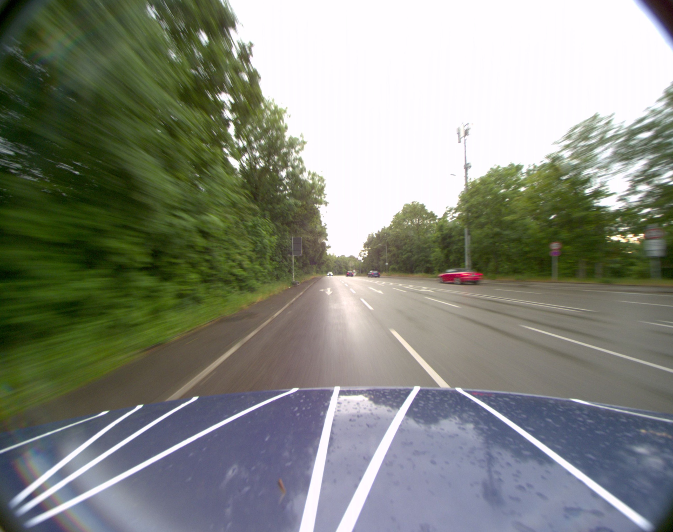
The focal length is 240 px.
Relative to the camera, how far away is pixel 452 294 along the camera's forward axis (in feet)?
42.2

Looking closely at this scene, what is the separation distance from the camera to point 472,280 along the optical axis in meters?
18.1

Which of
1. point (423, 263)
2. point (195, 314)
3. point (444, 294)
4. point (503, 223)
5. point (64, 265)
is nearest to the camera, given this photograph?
point (64, 265)

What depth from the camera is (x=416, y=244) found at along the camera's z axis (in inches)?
1580

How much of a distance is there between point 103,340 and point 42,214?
7.13ft

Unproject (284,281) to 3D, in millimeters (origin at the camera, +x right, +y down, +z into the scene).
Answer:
(-4312, 1026, 18981)

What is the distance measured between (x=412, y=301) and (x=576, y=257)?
1515 centimetres

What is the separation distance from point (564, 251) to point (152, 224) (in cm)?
2569

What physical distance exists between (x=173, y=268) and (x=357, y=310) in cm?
596

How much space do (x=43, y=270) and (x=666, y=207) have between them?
29885mm

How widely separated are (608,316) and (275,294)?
13.0 m

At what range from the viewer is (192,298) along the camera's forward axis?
6.85m

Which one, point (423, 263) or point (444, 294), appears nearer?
point (444, 294)

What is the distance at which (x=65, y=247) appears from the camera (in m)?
3.57

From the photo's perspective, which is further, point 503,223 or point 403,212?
point 403,212

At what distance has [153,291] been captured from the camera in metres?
5.38

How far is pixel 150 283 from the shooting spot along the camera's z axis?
5.86 meters

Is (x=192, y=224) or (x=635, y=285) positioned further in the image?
(x=635, y=285)

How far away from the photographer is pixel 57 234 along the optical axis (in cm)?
351

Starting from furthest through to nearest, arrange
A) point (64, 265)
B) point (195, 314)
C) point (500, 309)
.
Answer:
point (500, 309), point (195, 314), point (64, 265)

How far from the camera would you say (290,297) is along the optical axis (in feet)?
41.9

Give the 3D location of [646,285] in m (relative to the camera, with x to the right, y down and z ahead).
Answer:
(17.06, 0.90, 13.04)

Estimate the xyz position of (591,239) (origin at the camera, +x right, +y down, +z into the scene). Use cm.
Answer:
(1804, -208, 1682)
